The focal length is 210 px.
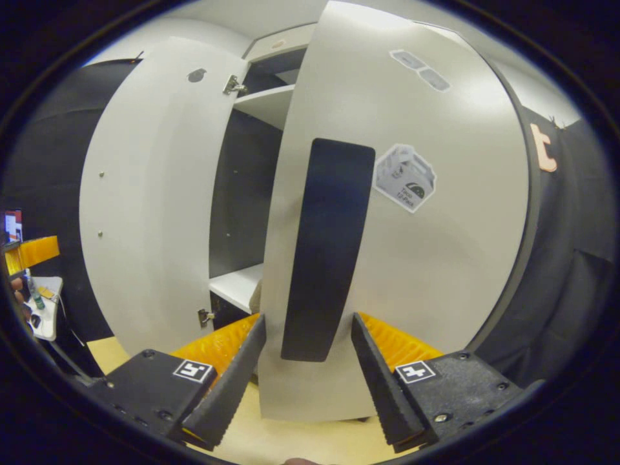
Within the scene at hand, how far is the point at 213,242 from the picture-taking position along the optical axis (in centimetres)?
39.8

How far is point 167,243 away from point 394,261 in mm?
340

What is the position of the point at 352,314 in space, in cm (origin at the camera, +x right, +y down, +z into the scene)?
(3.3, 7.1, 14.5)

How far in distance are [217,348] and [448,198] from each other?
0.185 m

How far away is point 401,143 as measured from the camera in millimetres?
122

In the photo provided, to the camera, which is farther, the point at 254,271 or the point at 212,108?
the point at 254,271

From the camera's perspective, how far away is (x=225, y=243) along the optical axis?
17.04 inches

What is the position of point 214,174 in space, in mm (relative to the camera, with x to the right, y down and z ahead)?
(-182, -127, 351)

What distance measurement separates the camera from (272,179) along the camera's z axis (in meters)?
0.539

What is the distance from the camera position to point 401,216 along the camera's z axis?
0.131 meters

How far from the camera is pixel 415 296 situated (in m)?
0.138

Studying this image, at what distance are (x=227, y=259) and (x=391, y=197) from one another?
1.360 ft

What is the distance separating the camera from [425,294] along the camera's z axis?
13.7 cm

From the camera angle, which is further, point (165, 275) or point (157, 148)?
point (165, 275)

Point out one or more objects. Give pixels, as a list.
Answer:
- black bar handle [325,248]

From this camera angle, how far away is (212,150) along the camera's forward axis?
0.328 metres

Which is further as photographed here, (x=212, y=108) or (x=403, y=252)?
(x=212, y=108)

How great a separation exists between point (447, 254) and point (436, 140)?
98 mm
